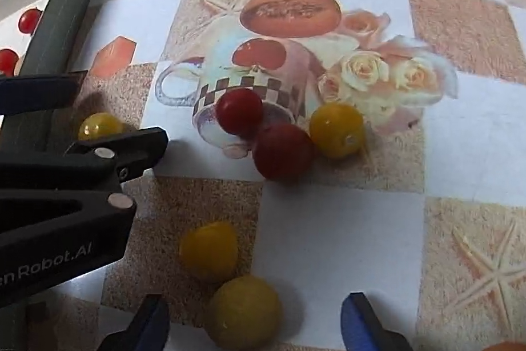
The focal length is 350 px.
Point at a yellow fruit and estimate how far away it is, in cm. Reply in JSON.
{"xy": [209, 251], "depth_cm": 12.3}
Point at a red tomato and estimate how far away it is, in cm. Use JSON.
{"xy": [238, 110], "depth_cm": 13.6}
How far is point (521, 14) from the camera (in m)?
0.137
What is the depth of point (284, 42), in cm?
15.9
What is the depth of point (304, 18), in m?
0.160
